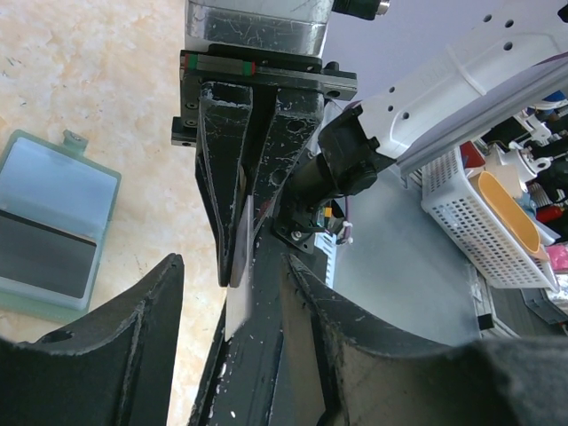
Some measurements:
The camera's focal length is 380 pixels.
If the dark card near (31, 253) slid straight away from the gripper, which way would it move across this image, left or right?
left
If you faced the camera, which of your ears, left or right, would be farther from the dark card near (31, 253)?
left
